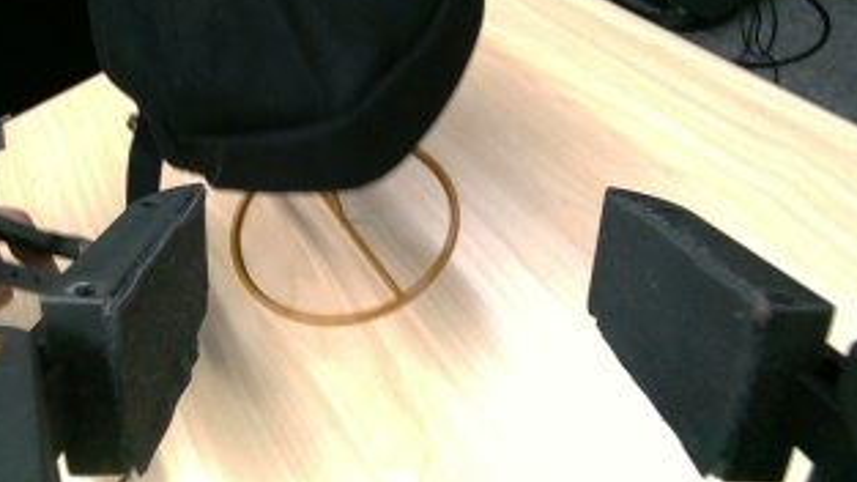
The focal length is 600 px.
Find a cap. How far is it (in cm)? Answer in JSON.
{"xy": [291, 1], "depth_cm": 20.5}
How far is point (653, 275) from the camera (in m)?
0.084
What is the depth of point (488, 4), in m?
0.542
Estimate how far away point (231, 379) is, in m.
0.357
